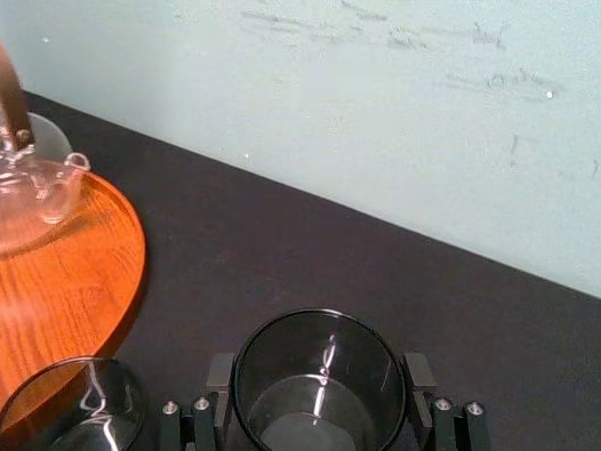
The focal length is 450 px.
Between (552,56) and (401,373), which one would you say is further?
(552,56)

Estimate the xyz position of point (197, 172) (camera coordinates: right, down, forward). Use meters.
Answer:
(-0.114, -0.058, 0.498)

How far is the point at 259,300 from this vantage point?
13.98 inches

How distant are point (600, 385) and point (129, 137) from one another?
0.532m

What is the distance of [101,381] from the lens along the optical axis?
0.240 metres

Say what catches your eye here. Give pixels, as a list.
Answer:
- glass [319,404]

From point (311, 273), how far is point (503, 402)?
174mm

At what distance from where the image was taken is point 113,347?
30.2 cm

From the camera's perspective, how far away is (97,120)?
1.889ft

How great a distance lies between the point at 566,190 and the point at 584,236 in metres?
0.049

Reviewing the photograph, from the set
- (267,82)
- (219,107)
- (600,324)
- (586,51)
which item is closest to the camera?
(586,51)

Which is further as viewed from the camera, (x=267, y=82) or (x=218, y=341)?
(x=267, y=82)

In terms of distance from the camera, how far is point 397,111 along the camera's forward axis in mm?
403

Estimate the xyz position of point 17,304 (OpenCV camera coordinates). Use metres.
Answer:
(-0.206, 0.058, 0.325)

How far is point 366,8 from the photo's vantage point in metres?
0.370

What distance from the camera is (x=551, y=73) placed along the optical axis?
336 mm

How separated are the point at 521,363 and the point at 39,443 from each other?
0.319 meters

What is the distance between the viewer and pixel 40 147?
0.350 metres
